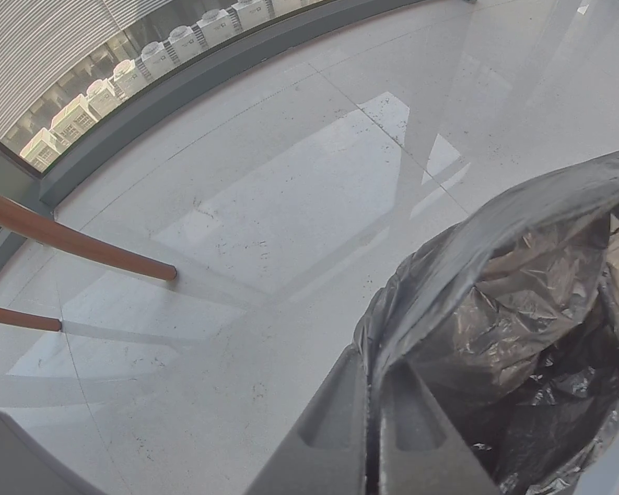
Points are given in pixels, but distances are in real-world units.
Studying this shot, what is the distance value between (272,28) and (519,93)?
626 millimetres

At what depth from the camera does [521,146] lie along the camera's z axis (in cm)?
40.6

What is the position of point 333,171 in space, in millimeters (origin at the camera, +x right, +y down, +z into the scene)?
(39, -129, 450)

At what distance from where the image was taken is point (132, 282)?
461 millimetres

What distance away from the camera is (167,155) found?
0.530m

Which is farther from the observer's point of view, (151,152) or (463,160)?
(151,152)

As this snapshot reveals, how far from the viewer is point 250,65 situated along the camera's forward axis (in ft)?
1.839

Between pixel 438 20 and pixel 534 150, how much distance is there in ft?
1.619

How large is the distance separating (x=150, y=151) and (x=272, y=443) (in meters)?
0.595

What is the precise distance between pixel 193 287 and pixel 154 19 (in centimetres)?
55.5

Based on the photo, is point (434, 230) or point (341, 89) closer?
point (434, 230)

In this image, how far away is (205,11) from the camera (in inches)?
18.21

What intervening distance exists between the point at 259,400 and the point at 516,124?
692 millimetres

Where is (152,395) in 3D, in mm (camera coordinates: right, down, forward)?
(-262, 244, 401)

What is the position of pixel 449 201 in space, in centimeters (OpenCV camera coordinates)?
(23.0, -7.3, 40.3)

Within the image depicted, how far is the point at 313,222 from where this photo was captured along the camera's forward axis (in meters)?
0.432

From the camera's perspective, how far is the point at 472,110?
445mm

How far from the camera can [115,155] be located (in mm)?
568

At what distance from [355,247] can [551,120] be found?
539 millimetres

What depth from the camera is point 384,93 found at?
0.483 metres
